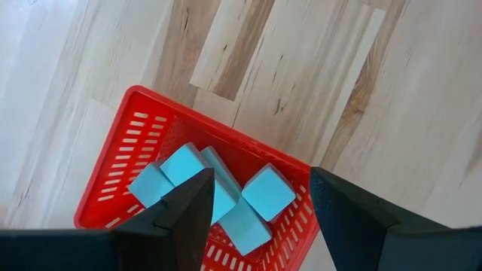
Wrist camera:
> How wide is the block at [268, 192], for grasping purposes?
3.2 centimeters
> The block at [268, 192] is how far from the camera?
17.8 centimeters
